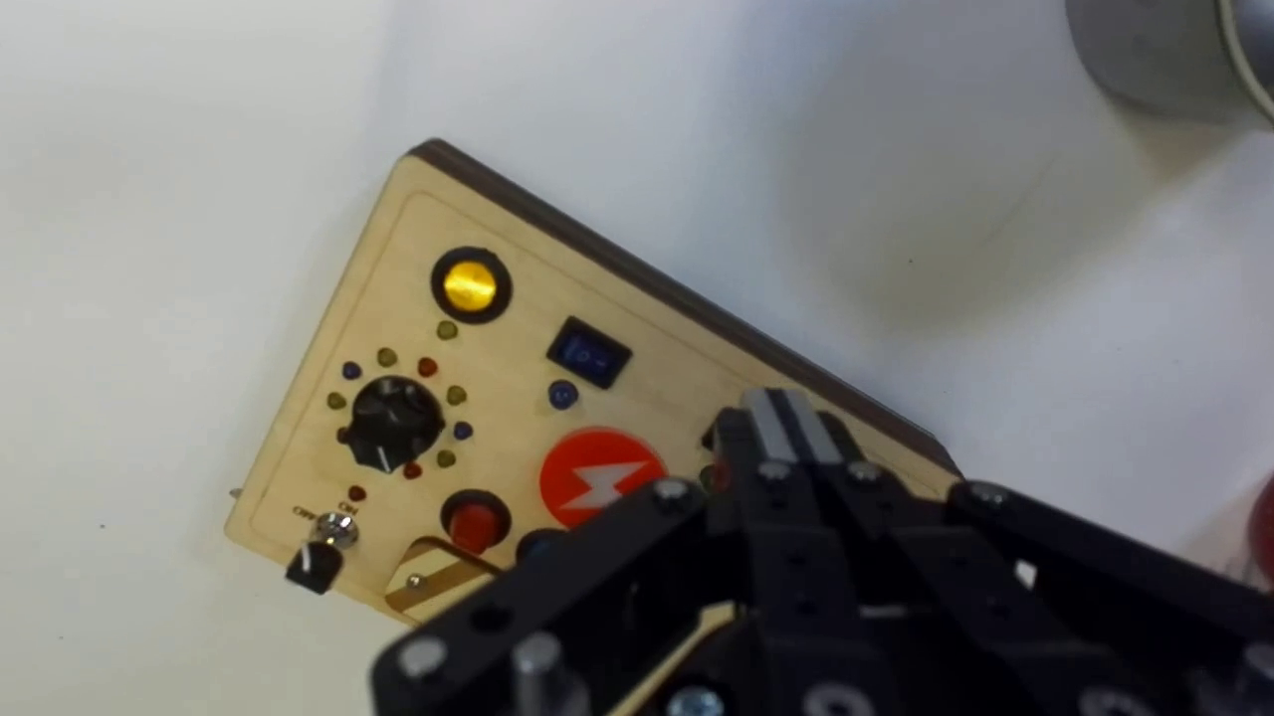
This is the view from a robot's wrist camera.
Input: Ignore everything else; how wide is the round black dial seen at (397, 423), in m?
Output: Around 0.028 m, I'd say.
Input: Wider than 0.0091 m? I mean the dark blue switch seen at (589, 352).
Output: Yes.
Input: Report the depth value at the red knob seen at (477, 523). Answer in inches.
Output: Close to 8.8 in.
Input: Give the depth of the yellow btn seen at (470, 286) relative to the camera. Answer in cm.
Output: The depth is 20.0 cm.
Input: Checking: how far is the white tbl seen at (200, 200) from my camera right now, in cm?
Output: Somewhere near 22.5 cm.
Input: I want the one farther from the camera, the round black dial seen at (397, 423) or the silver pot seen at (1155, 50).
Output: The round black dial, it's more distant.
